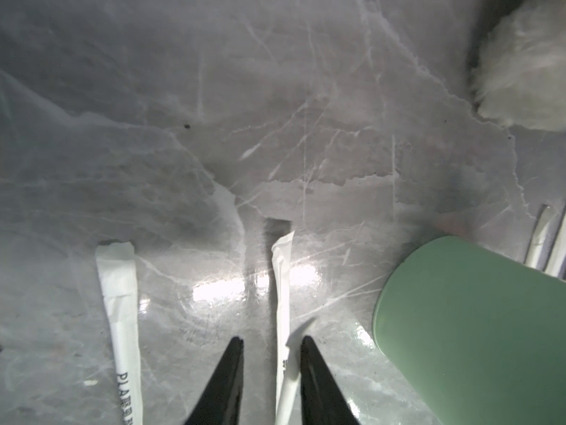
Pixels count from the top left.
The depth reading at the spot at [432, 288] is 14.5 centimetres.
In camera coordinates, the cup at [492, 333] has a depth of 11.6 centimetres.
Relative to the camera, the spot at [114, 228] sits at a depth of 10.2 centimetres.
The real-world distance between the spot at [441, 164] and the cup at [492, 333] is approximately 8.9 centimetres.
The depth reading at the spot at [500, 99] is 12.9 centimetres.
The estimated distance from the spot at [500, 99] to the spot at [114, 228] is 20.0 centimetres.
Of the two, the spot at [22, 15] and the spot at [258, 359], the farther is the spot at [258, 359].
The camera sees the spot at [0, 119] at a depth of 8.1 centimetres.
